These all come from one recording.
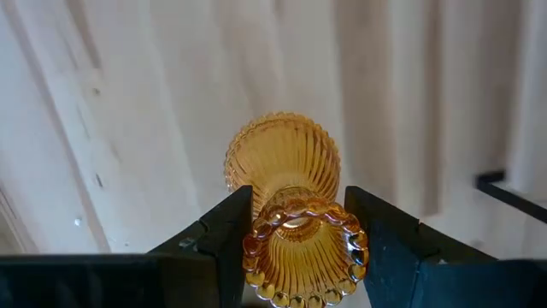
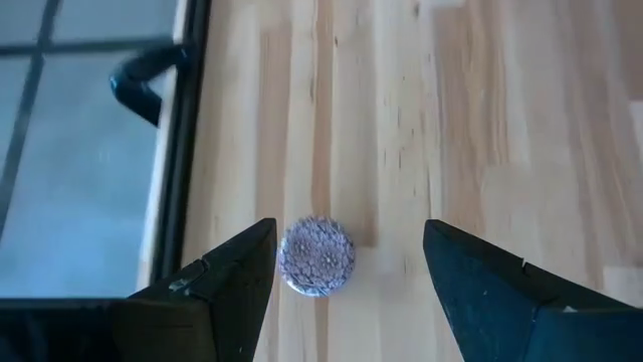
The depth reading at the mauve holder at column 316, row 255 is 25.3 centimetres.
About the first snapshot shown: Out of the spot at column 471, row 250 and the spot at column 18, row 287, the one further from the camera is the spot at column 471, row 250.
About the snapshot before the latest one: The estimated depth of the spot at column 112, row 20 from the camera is 20.0 centimetres.
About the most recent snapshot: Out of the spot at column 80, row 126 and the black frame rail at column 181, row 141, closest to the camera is the black frame rail at column 181, row 141.
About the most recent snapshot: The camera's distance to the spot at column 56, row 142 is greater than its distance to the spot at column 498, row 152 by 111.1 centimetres.
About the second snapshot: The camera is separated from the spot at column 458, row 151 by 29.8 centimetres.
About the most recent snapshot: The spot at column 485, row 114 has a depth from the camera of 30.3 centimetres.
